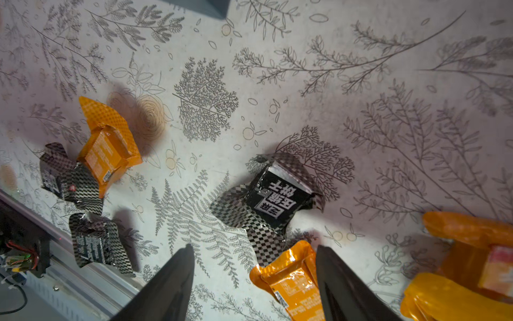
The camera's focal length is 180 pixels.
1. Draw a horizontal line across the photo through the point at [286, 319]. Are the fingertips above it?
Yes.
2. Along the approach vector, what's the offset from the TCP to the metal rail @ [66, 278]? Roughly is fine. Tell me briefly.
About 94 millimeters.
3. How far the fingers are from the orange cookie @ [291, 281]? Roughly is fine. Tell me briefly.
I estimate 52 millimeters.
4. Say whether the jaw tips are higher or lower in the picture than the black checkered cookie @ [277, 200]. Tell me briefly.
In the picture, the jaw tips appear lower than the black checkered cookie @ [277, 200].
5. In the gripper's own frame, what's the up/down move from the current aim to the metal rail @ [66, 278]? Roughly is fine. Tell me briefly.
Go 171 millimeters down.
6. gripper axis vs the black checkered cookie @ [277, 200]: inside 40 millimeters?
Yes.
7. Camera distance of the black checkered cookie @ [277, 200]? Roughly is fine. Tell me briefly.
Roughly 118 millimeters.
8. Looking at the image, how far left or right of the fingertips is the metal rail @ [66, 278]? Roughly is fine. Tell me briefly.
266 millimeters left to line up with the metal rail @ [66, 278].
